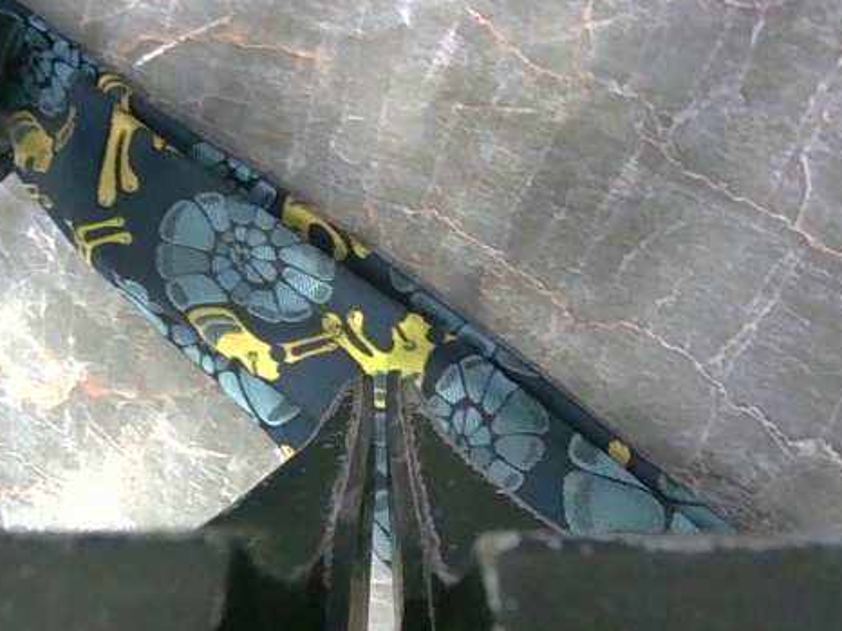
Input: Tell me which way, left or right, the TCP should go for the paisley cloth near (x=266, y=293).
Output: Left
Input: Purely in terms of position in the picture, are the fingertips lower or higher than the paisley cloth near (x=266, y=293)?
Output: Lower
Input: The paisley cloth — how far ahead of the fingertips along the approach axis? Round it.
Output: 3 centimetres
